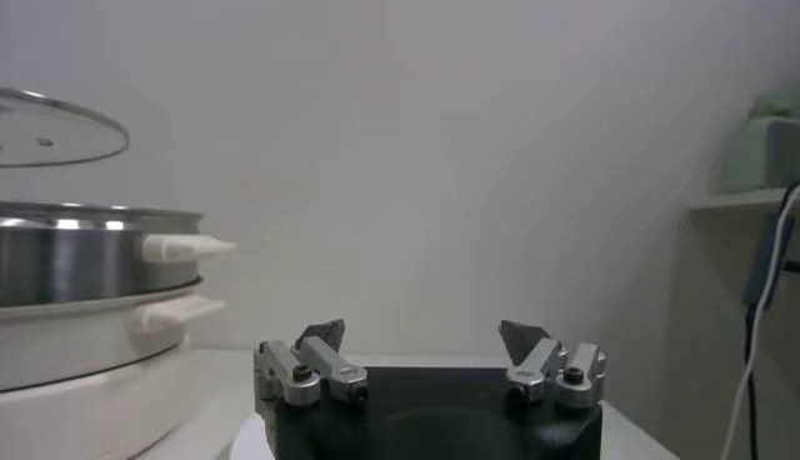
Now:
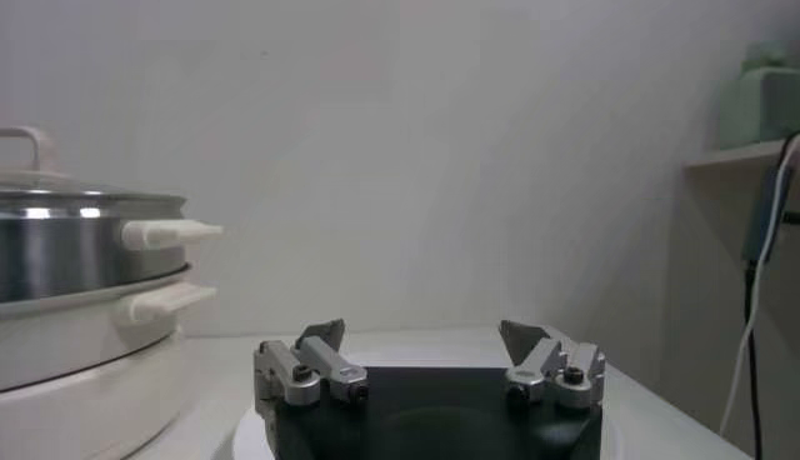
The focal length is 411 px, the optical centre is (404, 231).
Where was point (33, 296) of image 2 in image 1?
[57, 301]
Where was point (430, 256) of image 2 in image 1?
[433, 282]
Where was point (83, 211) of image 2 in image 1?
[108, 224]
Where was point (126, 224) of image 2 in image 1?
[147, 237]
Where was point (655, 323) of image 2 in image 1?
[655, 362]
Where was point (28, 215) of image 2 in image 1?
[58, 226]
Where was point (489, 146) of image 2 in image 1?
[497, 178]
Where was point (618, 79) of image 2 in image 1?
[626, 120]
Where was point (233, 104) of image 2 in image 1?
[253, 124]
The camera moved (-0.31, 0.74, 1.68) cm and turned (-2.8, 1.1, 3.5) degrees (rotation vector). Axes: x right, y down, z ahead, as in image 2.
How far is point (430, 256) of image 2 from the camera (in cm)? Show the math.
In image 1: (433, 282)
Lens distortion: small
Without the rotation = (433, 282) rotated by (2.8, -1.1, -3.5) degrees = (427, 260)
Parallax in y = 260 − 256 = 4 px, too small to triangulate
Depth by eye ≈ 71.8 cm
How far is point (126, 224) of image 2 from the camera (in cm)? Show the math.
In image 1: (147, 237)
Lens distortion: small
Without the rotation = (147, 237) rotated by (2.8, -1.1, -3.5) degrees = (136, 233)
Parallax in x = 136 − 126 = 10 px
Pixels from centre = 136 − 404 = -268 px
Depth = (focal length × move right − pixels from centre × move ahead) / parallax = (411 × (-0.31) − (-268) × 1.68) / 10 = (-127.41 − (-450.24)) / 10 = 322.83 / 10 = 32.3 cm
